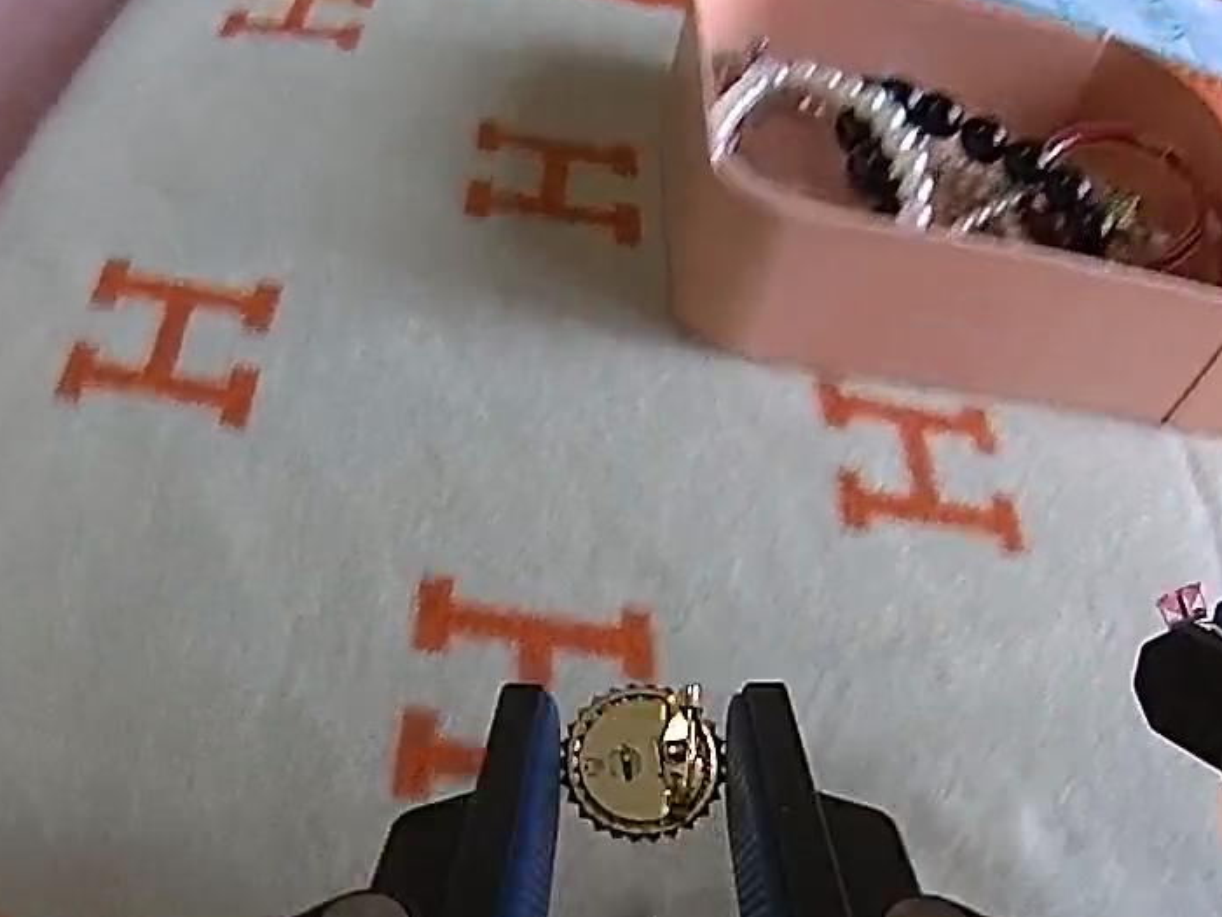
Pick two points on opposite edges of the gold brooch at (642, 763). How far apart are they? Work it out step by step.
Actual span ~ 1.8 cm
Endpoints: (642, 687), (642, 839)
Apparent span = 839 - 687 = 152 px
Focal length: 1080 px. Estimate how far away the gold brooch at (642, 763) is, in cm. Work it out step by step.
Distance = focal length * actual span / apparent span = 1080 * 1.8 / 152 = 12.8 cm
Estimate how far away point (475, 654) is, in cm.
19.6
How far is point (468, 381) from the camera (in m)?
0.23
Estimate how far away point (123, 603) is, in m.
0.19
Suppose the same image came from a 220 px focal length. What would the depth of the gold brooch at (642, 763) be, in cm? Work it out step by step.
Distance = focal length * actual span / apparent span = 220 * 1.8 / 152 = 2.6 cm
